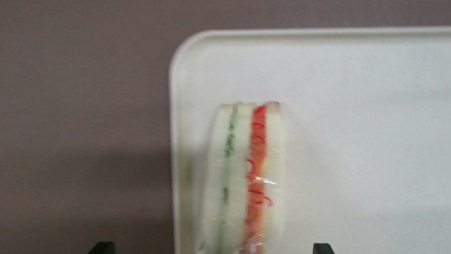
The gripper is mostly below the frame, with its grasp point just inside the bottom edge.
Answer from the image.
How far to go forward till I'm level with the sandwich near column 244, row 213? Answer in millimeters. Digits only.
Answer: 47
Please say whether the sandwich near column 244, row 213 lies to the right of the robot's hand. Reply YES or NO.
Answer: YES
